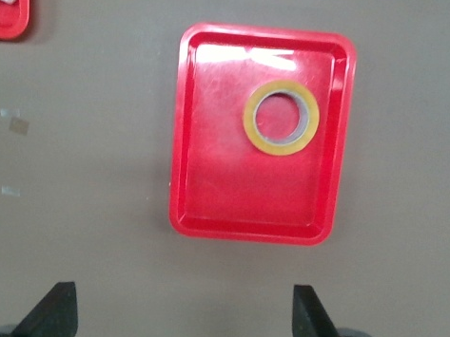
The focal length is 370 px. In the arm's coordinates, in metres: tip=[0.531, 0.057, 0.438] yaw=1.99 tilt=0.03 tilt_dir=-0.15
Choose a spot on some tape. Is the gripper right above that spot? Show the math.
Tape: at (284, 146)
Going straight down, the gripper lands at: (207, 158)
Gap right in the image ≈ 0.117 m
Gap up in the image ≈ 0.024 m
Image right, in the arm's axes = (cos(yaw), sin(yaw)) = (cos(1.99), sin(1.99)) = (-0.407, 0.913)
Image up, in the arm's axes = (-sin(yaw), cos(yaw)) = (-0.913, -0.407)
Move = gap right * image right + gap up * image up = 0.117 * (-0.407, 0.913) + 0.024 * (-0.913, -0.407) = (-0.070, 0.097) m
Goal = tip + move = (0.531, 0.057) + (-0.070, 0.097) = (0.461, 0.154) m
Length of the move = sqrt((-0.070)^2 + 0.097^2) = 0.120 m
Lined up (within 0.02 m)? 0.120 >= 0.02, so no
